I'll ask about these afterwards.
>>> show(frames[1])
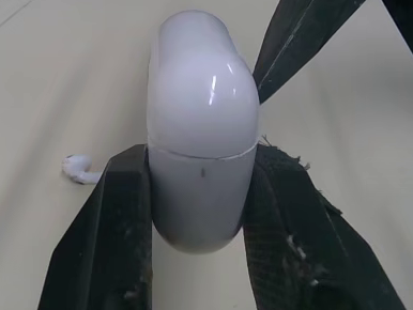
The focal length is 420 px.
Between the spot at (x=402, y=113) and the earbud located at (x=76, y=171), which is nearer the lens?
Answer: earbud located at (x=76, y=171)
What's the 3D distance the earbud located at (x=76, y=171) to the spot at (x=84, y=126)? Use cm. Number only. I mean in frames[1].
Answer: 4.7
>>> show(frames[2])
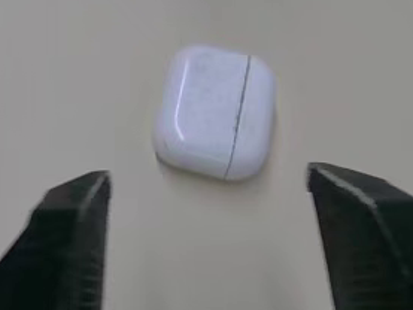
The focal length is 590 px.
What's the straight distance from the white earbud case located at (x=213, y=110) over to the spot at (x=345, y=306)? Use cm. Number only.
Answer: 12.9
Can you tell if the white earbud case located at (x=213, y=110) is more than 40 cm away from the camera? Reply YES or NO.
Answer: NO
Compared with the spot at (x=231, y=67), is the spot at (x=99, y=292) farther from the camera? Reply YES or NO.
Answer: NO
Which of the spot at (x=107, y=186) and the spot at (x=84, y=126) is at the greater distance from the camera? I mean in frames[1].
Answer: spot at (x=84, y=126)
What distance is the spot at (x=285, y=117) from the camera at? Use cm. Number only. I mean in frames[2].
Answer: 23.6
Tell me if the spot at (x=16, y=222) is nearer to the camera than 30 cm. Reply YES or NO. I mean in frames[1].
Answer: YES
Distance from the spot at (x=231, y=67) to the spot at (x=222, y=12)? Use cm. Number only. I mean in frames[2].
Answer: 4.4
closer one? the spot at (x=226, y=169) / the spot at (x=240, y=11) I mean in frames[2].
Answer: spot at (x=226, y=169)
